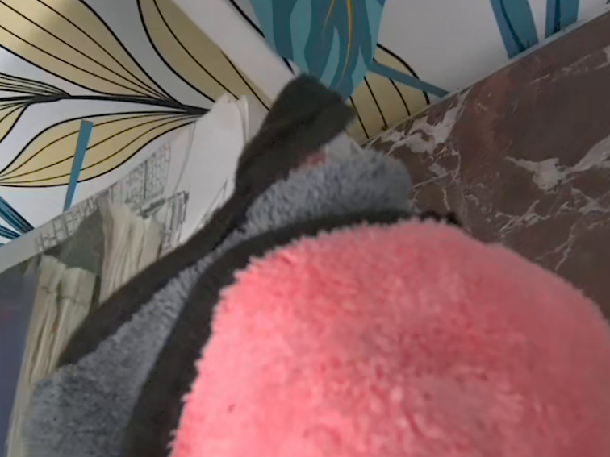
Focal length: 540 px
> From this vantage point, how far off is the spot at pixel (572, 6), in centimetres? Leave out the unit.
39.6
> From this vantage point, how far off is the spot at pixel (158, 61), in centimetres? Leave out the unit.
45.3
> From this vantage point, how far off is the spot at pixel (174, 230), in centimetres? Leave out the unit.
19.6
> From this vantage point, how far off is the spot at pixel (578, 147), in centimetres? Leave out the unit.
32.9
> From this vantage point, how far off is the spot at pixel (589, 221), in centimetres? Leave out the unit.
30.2
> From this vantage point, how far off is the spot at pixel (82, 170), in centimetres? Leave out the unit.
54.7
